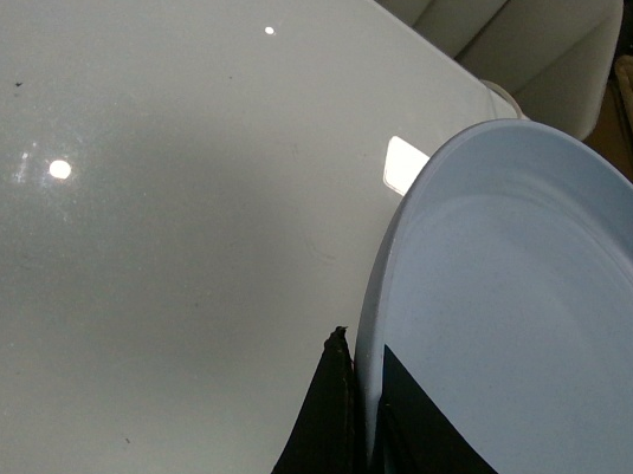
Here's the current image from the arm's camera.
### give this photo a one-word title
plate

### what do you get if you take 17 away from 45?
45 minus 17 is 28.

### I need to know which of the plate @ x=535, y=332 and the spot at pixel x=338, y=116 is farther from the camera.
The spot at pixel x=338, y=116 sits farther back.

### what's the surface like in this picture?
it's a smooth, glossy, pale surface with bright light reflections on it.

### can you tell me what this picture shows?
a dark gripper is holding the rim of a pale blue plate above a shiny, light-coloured surface.

